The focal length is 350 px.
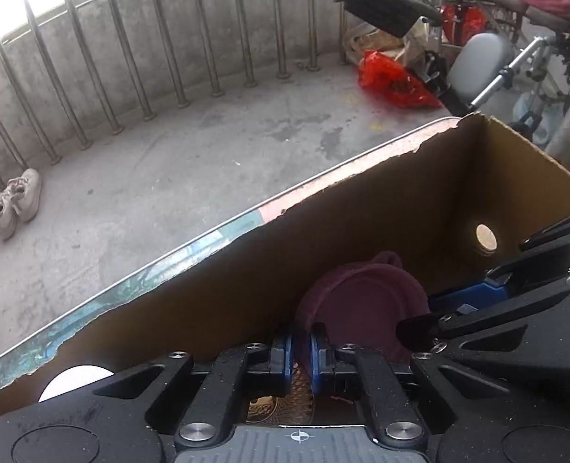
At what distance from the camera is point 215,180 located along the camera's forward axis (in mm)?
1065

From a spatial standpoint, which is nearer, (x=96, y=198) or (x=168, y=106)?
(x=96, y=198)

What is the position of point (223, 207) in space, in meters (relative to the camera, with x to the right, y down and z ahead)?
(-0.177, -0.070, 0.992)

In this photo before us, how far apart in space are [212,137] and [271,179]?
324mm

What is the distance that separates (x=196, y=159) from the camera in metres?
1.138

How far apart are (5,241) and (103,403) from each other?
136.2 centimetres

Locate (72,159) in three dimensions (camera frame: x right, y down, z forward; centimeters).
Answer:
(-88.4, -31.0, 123.9)

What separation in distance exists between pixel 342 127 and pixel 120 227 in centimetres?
80.8

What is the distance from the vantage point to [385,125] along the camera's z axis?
1179 mm

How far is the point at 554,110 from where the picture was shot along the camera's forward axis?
2.619ft

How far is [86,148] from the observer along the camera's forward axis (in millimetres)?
1272

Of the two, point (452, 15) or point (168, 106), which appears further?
point (168, 106)

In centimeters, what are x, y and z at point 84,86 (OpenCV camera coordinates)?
(-79.6, -58.0, 112.8)

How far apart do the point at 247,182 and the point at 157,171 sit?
0.335 m

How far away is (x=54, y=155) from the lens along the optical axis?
122.8 centimetres

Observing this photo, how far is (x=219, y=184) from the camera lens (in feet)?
3.451

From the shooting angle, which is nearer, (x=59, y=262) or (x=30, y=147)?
(x=59, y=262)

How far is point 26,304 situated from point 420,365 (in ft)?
3.637

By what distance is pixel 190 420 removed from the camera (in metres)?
0.063

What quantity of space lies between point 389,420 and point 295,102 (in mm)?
1360

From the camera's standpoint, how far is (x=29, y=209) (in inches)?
40.56
